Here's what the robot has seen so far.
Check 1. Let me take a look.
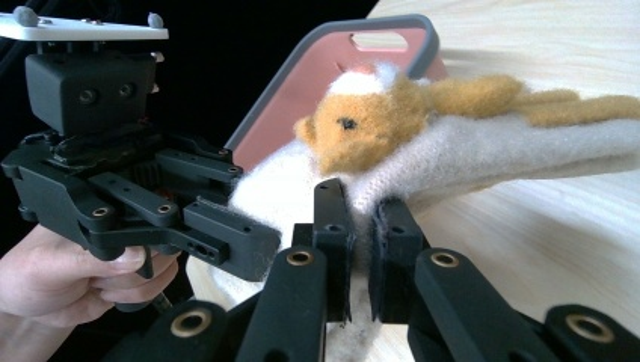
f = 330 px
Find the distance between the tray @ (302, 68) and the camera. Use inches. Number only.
15.6
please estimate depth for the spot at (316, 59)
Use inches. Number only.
15.7
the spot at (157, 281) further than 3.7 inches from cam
yes
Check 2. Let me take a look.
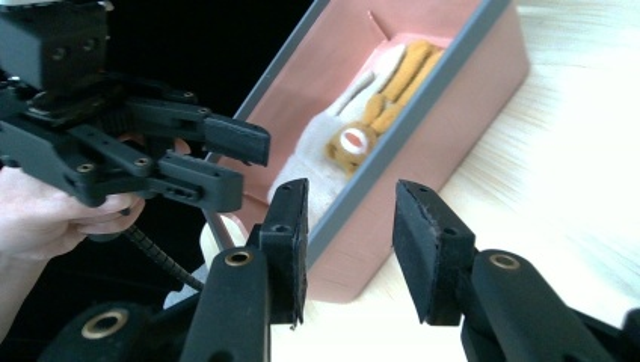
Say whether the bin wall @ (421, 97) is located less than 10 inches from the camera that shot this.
yes
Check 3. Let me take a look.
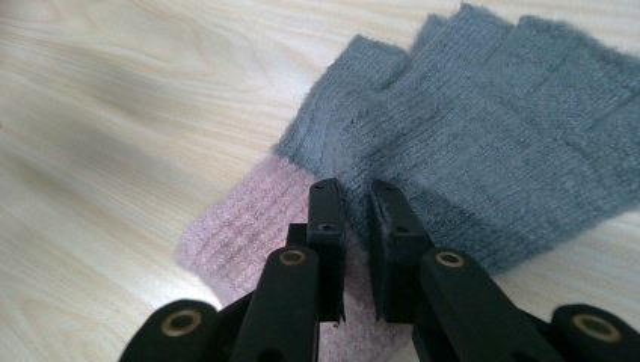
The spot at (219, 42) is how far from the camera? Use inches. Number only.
7.4
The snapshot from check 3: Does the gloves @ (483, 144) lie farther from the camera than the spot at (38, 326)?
no
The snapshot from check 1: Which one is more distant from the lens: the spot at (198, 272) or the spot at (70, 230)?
spot at (198, 272)
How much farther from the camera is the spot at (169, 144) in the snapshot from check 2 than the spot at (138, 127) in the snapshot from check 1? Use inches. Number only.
1.6
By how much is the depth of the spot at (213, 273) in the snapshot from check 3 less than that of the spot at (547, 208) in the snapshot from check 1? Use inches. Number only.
4.7
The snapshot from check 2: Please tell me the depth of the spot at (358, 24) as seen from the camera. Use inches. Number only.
13.5
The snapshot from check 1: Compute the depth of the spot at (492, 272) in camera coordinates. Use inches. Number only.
8.9
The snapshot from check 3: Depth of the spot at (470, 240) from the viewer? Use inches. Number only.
3.7
